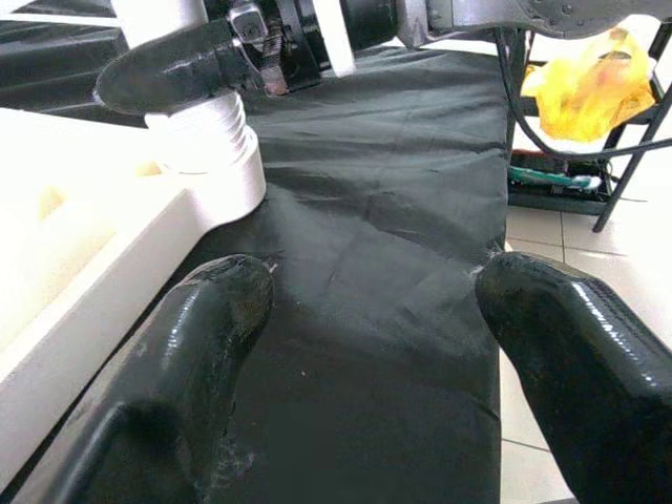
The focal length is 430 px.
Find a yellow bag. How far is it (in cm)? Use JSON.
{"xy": [589, 84], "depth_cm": 85.1}
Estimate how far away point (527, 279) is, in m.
0.082
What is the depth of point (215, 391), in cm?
6.6
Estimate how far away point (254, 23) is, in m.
0.177
